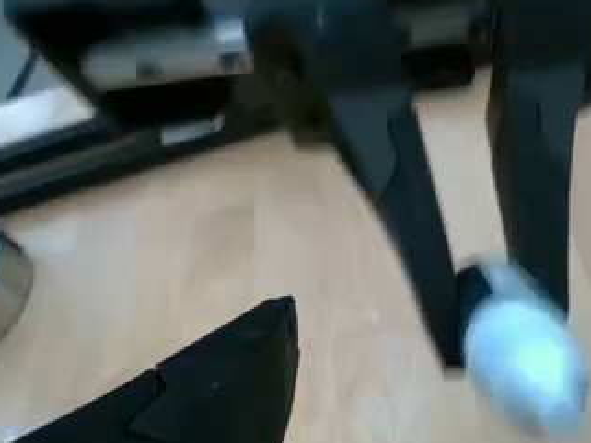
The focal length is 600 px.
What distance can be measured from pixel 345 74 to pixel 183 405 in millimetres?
68

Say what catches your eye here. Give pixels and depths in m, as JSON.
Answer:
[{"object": "cap", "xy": [521, 363], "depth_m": 0.081}]

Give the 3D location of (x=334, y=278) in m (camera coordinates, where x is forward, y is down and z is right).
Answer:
(0.339, 0.032, 0.023)

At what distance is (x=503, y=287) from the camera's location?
9.9 cm

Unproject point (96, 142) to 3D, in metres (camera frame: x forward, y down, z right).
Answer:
(0.493, -0.062, -0.150)

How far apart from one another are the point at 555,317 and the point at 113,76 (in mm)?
113

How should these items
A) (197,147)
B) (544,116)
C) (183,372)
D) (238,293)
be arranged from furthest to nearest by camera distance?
1. (197,147)
2. (238,293)
3. (544,116)
4. (183,372)

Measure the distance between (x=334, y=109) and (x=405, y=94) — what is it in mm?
14

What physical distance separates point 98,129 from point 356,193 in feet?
0.753

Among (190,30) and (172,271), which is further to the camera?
(172,271)

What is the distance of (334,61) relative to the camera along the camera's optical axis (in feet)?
0.367

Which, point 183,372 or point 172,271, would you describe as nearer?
point 183,372

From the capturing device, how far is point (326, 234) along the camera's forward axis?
36.2cm

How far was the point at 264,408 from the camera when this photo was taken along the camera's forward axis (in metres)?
0.089

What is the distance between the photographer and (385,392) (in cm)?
28.4

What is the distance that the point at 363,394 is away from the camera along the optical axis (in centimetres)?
28.8

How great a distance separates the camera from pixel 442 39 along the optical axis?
14.0 centimetres

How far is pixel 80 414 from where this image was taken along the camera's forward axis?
69 millimetres
